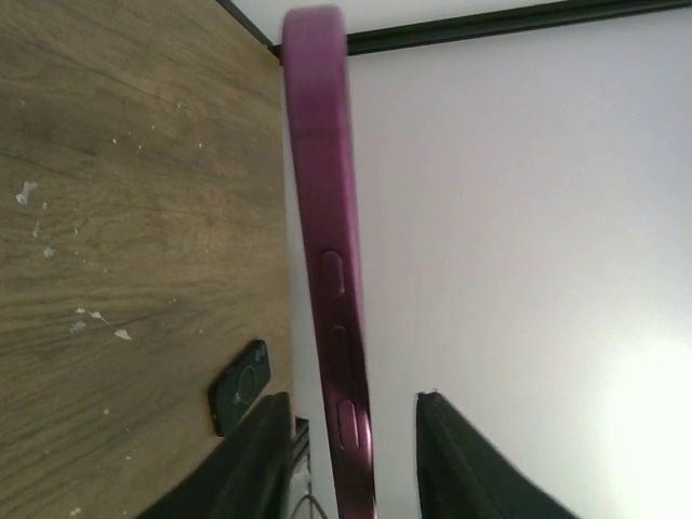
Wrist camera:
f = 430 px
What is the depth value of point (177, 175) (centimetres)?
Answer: 49
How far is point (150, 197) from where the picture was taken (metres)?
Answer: 0.44
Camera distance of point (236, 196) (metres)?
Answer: 0.61
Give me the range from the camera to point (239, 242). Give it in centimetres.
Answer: 62
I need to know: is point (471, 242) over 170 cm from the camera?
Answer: No.
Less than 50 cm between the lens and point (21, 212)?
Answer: Yes.
